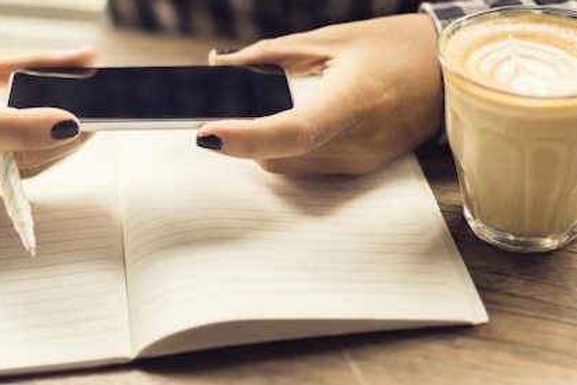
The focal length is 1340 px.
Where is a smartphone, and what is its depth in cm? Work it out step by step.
Location: (154, 94)
Edge pixels: (9, 94), (290, 94)
Apparent size = 290 - 9 = 281 px
Actual size ≈ 13.5 cm
Depth = focal length * actual size / apparent size = 1340 * 13.5 / 281 = 64.4 cm
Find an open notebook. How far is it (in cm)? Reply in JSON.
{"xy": [114, 264], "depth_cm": 60.9}
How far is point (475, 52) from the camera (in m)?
0.60
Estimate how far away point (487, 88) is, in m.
0.57
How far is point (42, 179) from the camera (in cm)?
66.4
